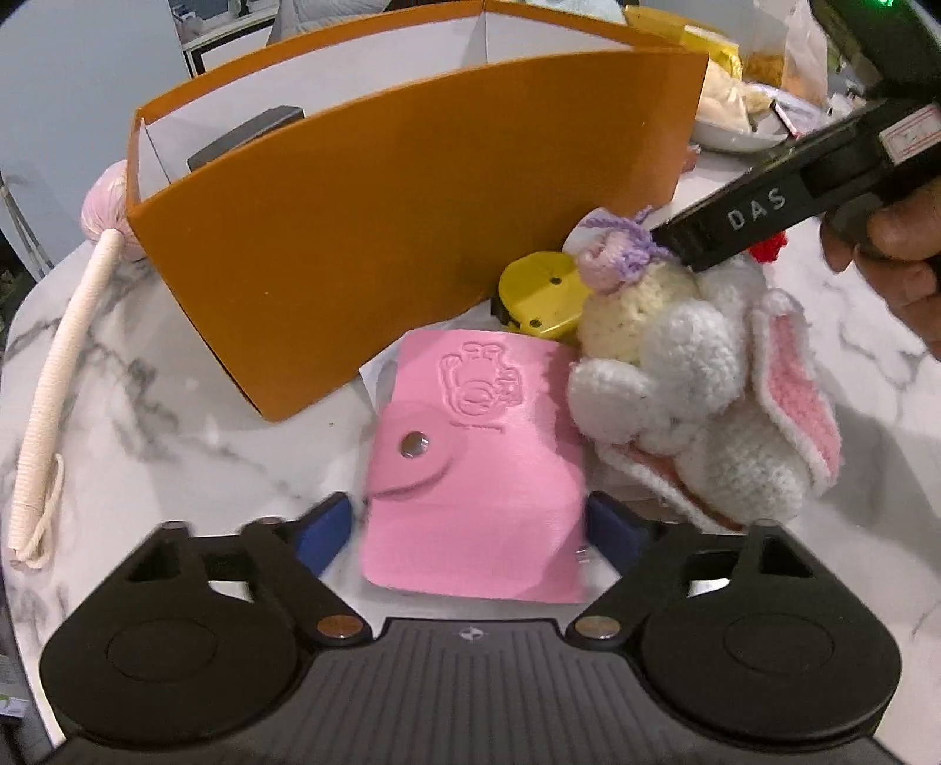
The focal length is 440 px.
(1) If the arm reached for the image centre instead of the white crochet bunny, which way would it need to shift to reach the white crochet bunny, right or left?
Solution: Right
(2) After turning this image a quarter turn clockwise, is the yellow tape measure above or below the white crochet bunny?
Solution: Above
